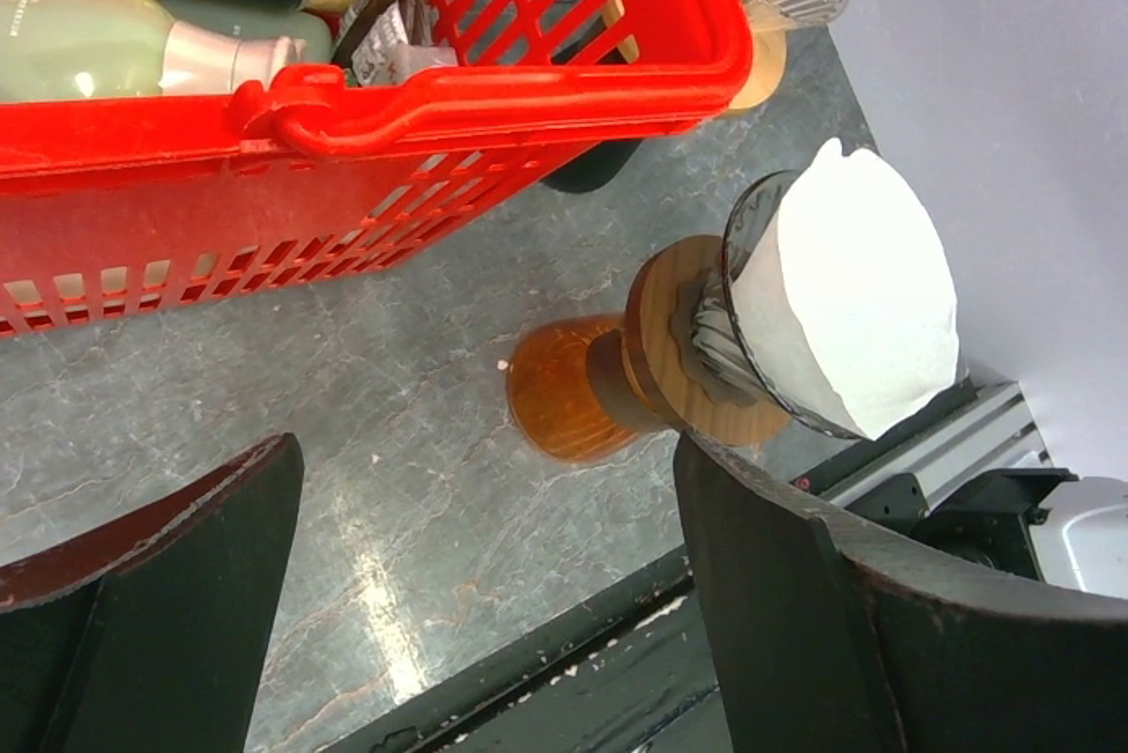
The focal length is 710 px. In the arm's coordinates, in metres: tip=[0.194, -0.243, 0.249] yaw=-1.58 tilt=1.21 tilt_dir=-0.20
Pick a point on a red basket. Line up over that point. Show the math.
Red basket: pixel (5, 220)
Spot straight below the gripper: (287, 520)
Gap right in the picture ≈ -0.107 m
Gap up in the picture ≈ 0.064 m
Picture right, in the arm's axes = (cos(yaw), sin(yaw)) = (cos(-1.58), sin(-1.58)) = (-0.009, -1.000)
Picture up, in the arm's axes = (-sin(yaw), cos(yaw)) = (1.000, -0.009)
Move = gap right × picture right + gap up × picture up = -0.107 × (-0.009, -1.000) + 0.064 × (1.000, -0.009) = (0.065, 0.106) m
Goal = tip + move = (0.194, -0.243) + (0.065, 0.106) = (0.259, -0.137) m
Distance to move = √(0.065² + 0.106²) = 0.124 m
Already lined up (within 0.02 m)? 0.124 ≥ 0.02, so no
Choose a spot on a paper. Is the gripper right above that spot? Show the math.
Paper: pixel (842, 293)
Spot straight below the gripper: (287, 520)
Gap right in the picture ≈ 0.147 m
Gap up in the picture ≈ 0.069 m
Picture right, in the arm's axes = (cos(yaw), sin(yaw)) = (cos(-1.58), sin(-1.58)) = (-0.009, -1.000)
Picture up, in the arm's axes = (-sin(yaw), cos(yaw)) = (1.000, -0.009)
Move = gap right × picture right + gap up × picture up = 0.147 × (-0.009, -1.000) + 0.069 × (1.000, -0.009) = (0.068, -0.148) m
Goal = tip + move = (0.194, -0.243) + (0.068, -0.148) = (0.262, -0.391) m
Distance to move = √(0.068² + (-0.148)²) = 0.163 m
Lined up (within 0.02 m)? 0.163 ≥ 0.02, so no
